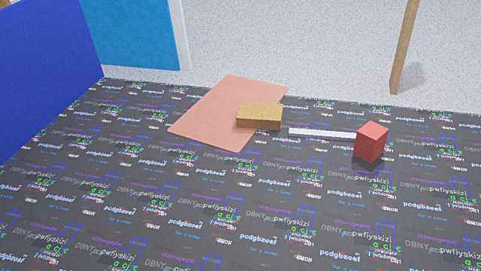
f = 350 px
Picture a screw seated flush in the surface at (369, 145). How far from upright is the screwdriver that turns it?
90°.
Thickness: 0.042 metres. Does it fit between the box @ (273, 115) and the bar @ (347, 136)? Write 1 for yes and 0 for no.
0
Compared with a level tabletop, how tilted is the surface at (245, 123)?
90°.
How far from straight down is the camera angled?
52°.
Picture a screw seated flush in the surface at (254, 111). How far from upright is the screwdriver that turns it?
0°.
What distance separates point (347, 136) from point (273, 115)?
0.231 metres.
